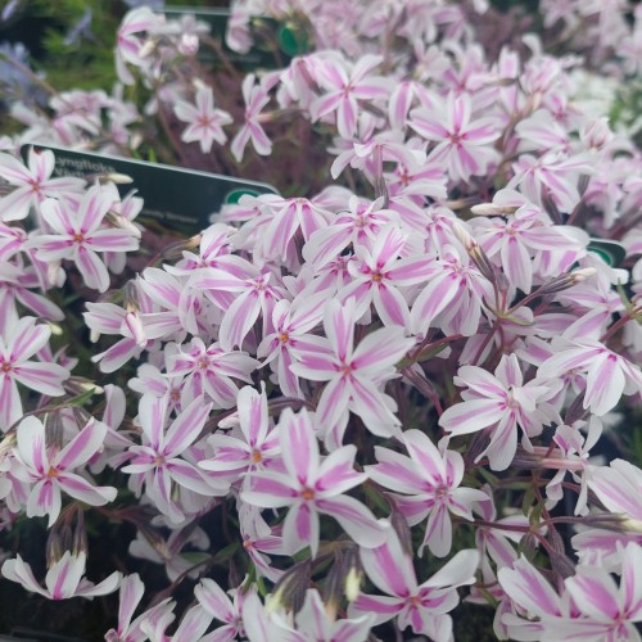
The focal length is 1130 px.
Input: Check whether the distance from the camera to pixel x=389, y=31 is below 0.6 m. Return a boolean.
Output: True
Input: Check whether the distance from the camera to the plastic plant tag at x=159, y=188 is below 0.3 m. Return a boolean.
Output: True
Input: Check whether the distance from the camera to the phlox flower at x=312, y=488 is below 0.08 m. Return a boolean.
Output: False
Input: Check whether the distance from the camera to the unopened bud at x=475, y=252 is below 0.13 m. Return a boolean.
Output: False
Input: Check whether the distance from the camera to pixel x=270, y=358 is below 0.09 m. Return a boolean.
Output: False
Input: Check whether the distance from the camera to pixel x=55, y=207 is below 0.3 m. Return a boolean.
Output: True
